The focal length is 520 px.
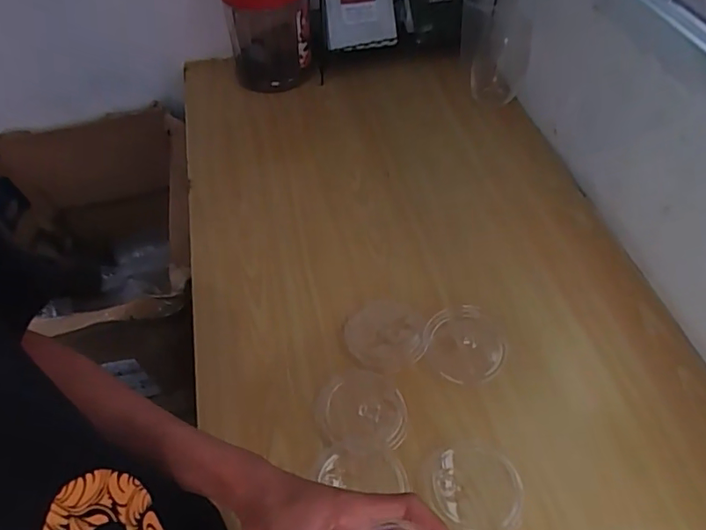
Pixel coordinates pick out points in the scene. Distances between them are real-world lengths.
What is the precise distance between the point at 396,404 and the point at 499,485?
12.3cm

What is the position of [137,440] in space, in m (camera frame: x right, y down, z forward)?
(-0.161, 0.131, 0.371)

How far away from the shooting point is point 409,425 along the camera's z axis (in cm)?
53.2

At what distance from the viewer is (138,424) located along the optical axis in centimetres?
38.4

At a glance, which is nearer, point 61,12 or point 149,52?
point 61,12

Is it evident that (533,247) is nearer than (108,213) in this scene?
Yes

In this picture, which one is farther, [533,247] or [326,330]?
[533,247]

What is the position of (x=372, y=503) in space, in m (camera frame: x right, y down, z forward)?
(0.013, 0.169, 0.361)

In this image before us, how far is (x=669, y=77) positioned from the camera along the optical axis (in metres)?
0.597

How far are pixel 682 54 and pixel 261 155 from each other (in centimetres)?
57.3

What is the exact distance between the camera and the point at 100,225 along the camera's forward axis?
1.110 meters

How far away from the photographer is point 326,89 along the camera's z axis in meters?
0.920

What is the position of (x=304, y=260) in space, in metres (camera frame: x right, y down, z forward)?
(-0.066, -0.005, 0.688)

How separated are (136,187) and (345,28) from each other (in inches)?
21.38

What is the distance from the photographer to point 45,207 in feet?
3.461

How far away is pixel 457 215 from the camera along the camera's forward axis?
73.6 cm

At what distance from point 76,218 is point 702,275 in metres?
1.101

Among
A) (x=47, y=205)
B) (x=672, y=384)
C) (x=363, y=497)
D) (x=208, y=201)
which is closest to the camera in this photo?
(x=363, y=497)

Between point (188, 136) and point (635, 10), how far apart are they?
2.157ft

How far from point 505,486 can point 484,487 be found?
0.77 inches

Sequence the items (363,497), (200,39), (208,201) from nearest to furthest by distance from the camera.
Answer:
(363,497)
(208,201)
(200,39)

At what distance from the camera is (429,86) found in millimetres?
894

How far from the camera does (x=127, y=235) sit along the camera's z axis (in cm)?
113.5
